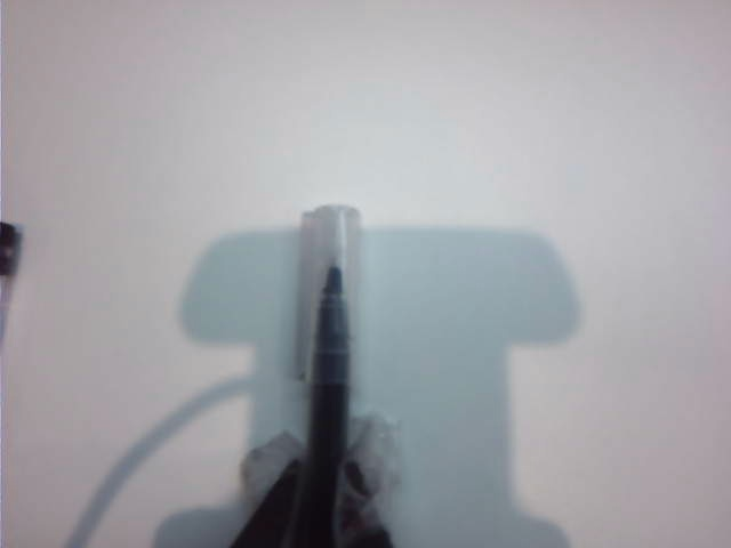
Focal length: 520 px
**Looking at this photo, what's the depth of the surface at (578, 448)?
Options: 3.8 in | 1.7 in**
3.8 in

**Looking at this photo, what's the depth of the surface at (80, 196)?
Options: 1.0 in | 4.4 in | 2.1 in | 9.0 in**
4.4 in

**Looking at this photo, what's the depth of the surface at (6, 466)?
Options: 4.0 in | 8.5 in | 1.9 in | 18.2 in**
4.0 in

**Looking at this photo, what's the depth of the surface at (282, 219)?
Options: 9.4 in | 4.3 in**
4.3 in

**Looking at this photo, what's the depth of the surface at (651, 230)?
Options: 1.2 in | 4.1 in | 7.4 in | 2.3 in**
4.1 in

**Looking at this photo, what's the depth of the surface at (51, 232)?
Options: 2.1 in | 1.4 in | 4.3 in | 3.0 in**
4.3 in

